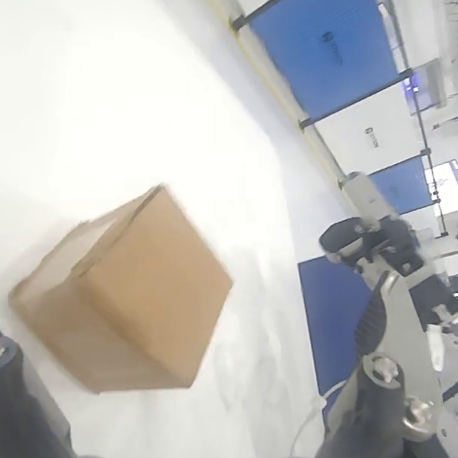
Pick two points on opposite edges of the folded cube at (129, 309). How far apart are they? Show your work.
True size ≈ 10.9 cm
Opposite edges: (63, 366), (206, 243)
Size in the image = √((206 - 63)² + (366 - 243)²) = 189 px
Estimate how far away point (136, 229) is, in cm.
17.6
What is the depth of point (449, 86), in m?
5.828
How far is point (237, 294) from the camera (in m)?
0.416
